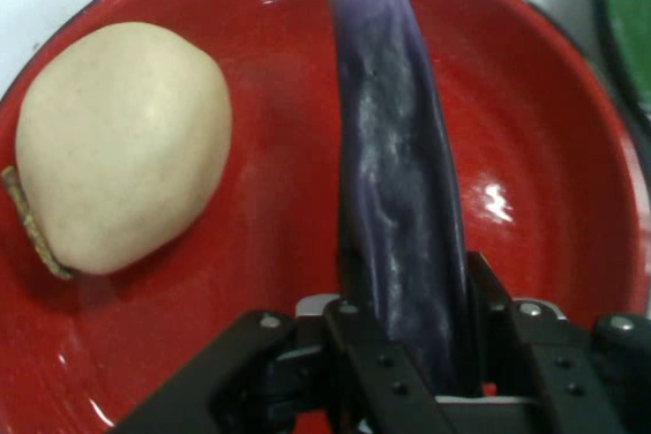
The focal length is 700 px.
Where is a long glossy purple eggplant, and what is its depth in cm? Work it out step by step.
Pixel: (393, 151)
Opposite edges: (340, 149), (447, 134)
Apparent size = sqrt((447 - 340)^2 + (149 - 134)^2) = 108 px
Real size: about 2.7 cm
Depth = focal length * real size / apparent size = 700 * 2.7 / 108 = 17.5 cm
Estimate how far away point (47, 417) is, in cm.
24.2
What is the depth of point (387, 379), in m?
0.11
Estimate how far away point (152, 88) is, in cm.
22.5
